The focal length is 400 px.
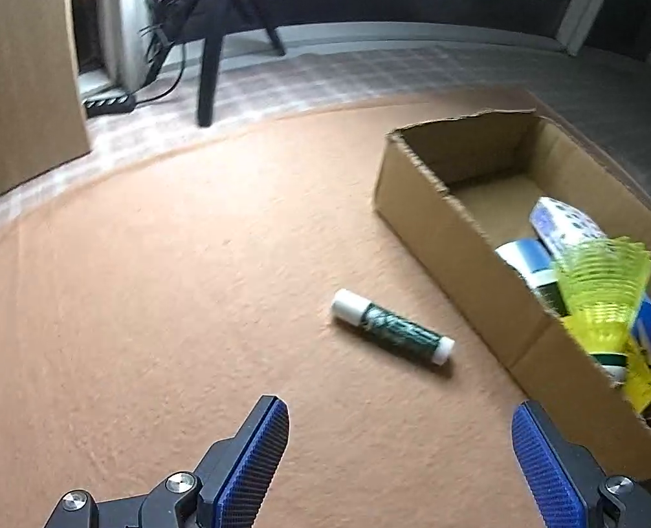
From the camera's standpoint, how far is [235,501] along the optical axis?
7.3cm

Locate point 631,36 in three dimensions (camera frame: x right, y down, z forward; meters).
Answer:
(0.906, -0.765, 0.823)

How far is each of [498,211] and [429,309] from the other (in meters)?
0.115

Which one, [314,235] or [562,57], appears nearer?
[314,235]

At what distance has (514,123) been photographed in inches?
11.58

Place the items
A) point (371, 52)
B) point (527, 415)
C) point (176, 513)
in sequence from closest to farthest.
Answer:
1. point (176, 513)
2. point (527, 415)
3. point (371, 52)

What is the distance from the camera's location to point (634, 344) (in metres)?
0.182

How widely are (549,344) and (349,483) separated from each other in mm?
120

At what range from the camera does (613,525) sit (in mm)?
49

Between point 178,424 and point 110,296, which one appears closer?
point 178,424

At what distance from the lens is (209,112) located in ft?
1.138

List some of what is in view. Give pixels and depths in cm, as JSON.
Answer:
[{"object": "box", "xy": [443, 217], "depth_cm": 21.5}, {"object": "glue stick", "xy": [392, 326], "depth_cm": 21.1}, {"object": "shuttlecock", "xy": [607, 289], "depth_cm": 16.6}]

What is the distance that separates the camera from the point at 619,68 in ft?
2.630

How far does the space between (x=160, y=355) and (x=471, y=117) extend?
0.860ft

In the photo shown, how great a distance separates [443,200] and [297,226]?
4.14 inches

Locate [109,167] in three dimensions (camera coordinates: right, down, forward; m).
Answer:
(-0.193, -0.087, 0.307)

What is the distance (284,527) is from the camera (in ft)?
0.507

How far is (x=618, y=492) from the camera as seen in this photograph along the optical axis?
2.13 inches
